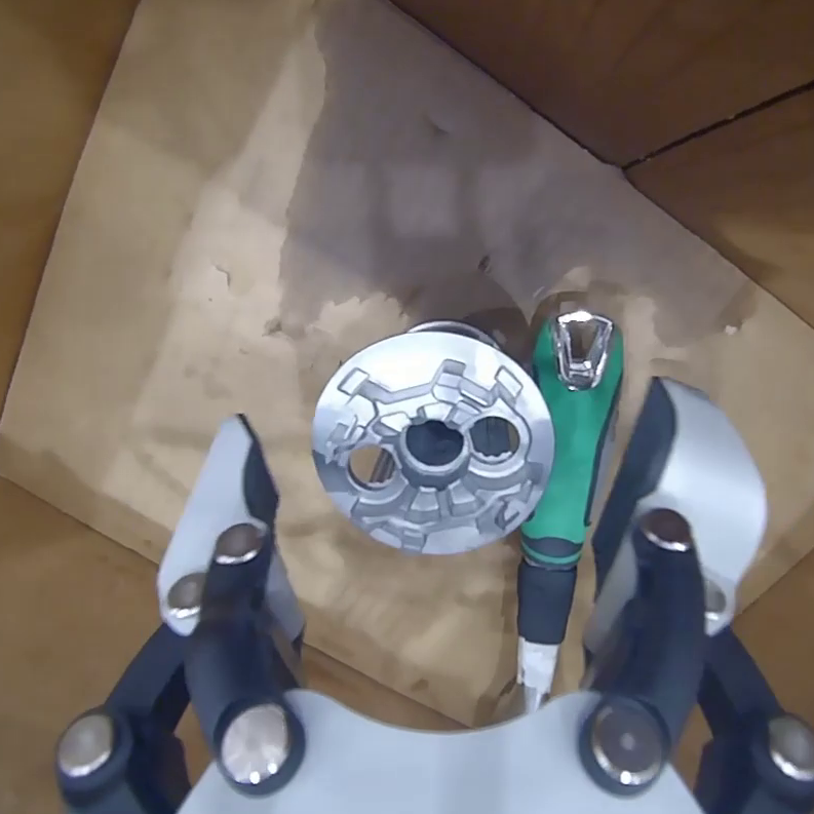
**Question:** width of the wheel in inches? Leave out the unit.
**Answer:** 2.2

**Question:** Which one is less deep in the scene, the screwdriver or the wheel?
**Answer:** wheel

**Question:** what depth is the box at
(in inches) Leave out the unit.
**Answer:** 5.9

